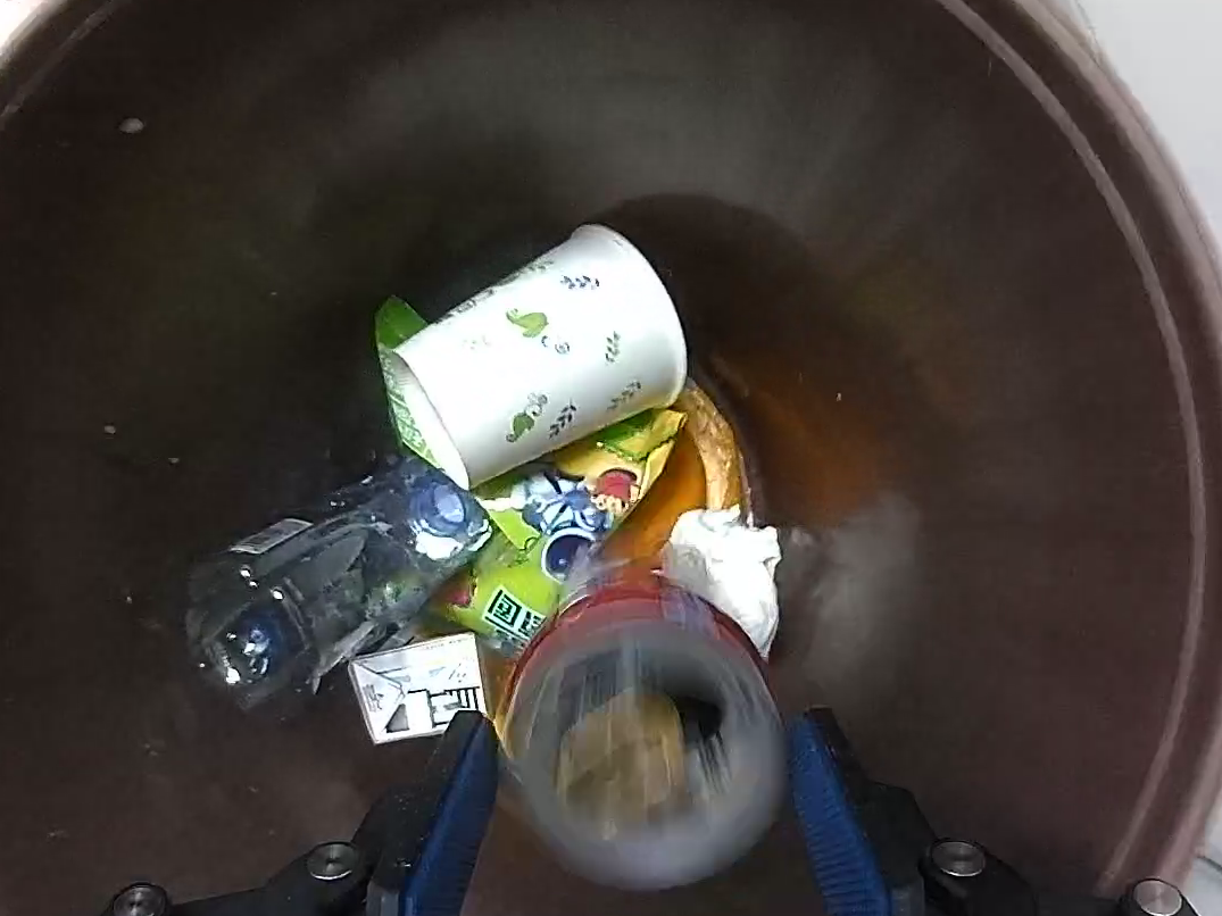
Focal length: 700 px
Query: Drag the plastic bottle at column 324, row 580 horizontally toward the nearest side edge of the frame. Which of its sides is at the front, left or right?
(a) left (b) right
Result: a
Query: Would it be a mistake to describe the cup at column 551, row 352 as being to the left of the plastic bottle at column 324, row 580 in this photo?
(a) no (b) yes
Result: b
